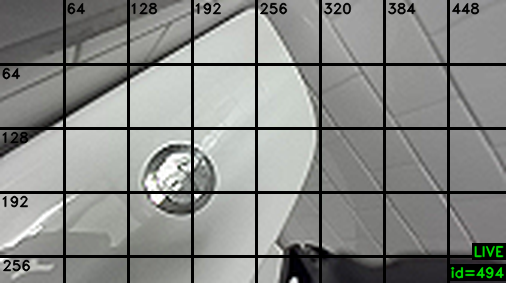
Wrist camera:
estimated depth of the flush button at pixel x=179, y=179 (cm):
22.1
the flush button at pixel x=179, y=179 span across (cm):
5.9
